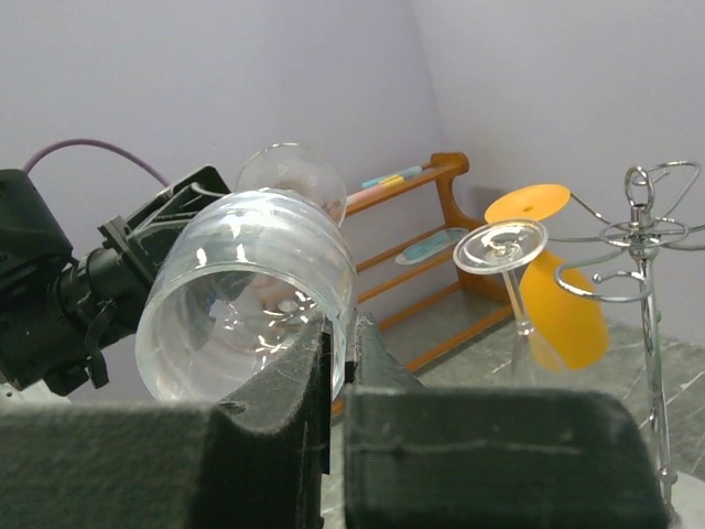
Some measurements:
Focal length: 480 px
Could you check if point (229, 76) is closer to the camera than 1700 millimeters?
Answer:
Yes
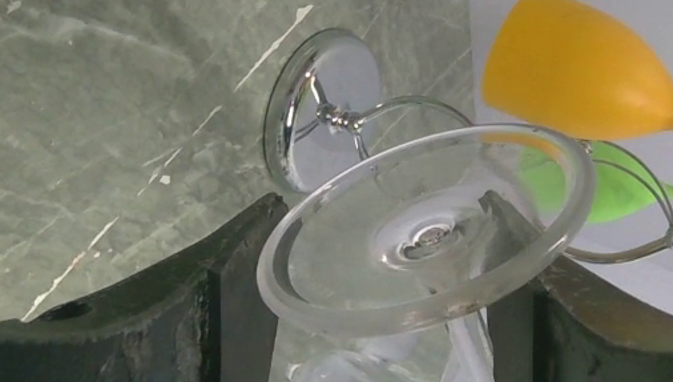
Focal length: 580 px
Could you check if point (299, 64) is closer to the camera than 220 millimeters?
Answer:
No
